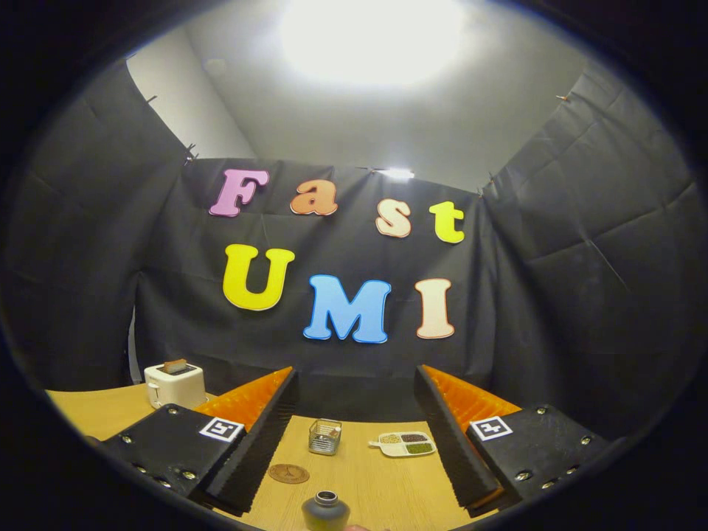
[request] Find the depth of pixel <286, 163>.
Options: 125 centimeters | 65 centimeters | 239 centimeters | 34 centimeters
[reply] 125 centimeters
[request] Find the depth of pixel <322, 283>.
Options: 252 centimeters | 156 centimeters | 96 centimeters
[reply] 96 centimeters
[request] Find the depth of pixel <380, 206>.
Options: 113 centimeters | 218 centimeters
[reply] 113 centimeters
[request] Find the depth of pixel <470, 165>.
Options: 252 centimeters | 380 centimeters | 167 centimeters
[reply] 252 centimeters
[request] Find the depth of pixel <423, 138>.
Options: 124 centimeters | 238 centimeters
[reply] 238 centimeters
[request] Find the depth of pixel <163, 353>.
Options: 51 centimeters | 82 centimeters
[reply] 82 centimeters
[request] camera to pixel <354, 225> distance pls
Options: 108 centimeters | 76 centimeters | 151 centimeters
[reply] 108 centimeters
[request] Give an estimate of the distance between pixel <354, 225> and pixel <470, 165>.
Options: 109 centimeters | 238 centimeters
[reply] 238 centimeters
